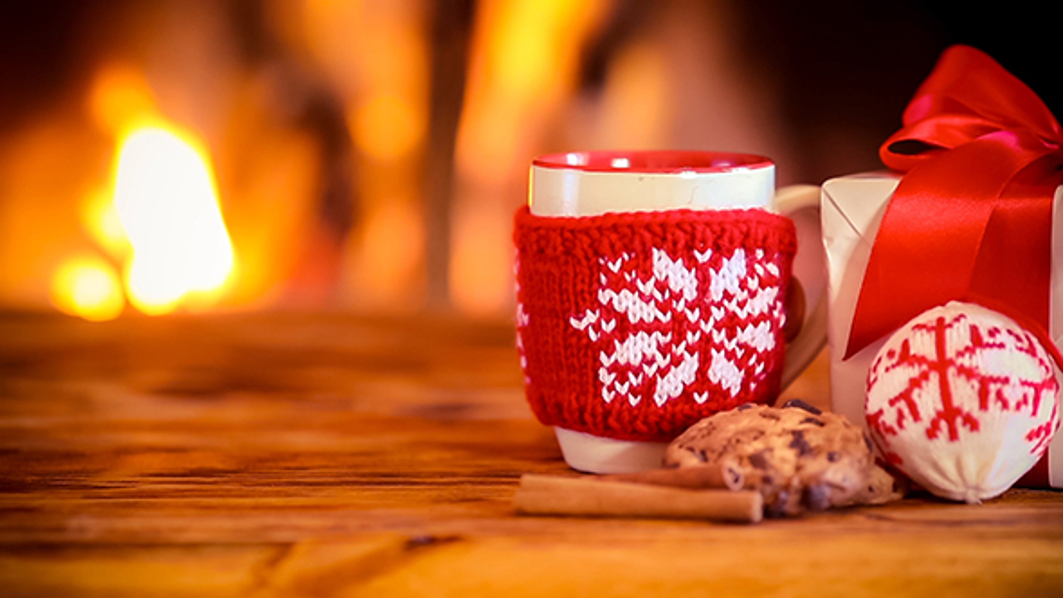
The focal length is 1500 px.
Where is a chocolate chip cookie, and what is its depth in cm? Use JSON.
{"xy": [788, 456], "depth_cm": 45.6}
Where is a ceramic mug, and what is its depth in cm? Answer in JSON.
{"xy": [658, 296], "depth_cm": 48.5}
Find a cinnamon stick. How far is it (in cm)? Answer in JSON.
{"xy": [633, 499], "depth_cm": 46.2}
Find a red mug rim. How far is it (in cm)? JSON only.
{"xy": [653, 161], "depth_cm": 56.1}
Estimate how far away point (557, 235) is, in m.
0.492
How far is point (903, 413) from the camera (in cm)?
46.7
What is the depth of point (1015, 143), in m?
0.508
